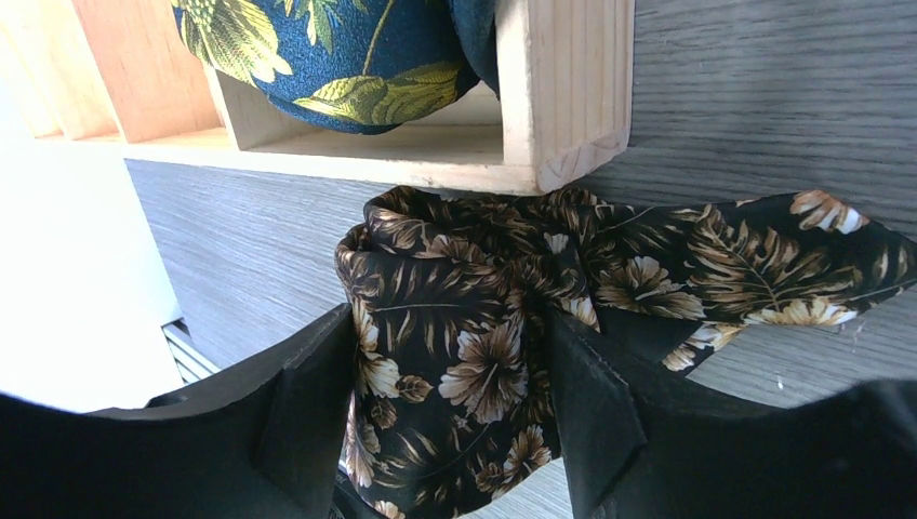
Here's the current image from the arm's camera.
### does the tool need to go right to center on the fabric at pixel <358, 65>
No

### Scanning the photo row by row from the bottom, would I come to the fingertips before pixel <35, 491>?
No

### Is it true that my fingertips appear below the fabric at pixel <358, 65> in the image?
Yes

